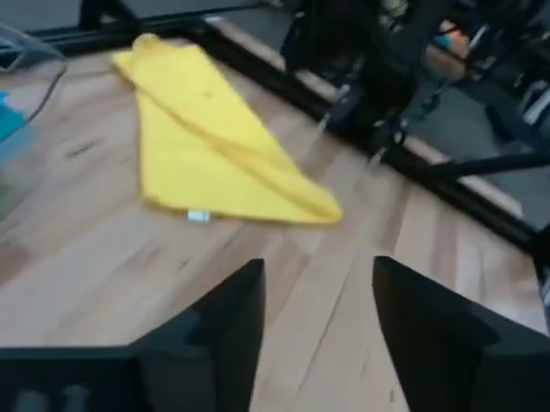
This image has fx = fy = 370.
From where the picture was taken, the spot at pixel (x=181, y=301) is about 30.6 cm away.
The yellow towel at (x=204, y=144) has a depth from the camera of 46.3 cm.
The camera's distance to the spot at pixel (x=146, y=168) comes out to 39.4 cm.
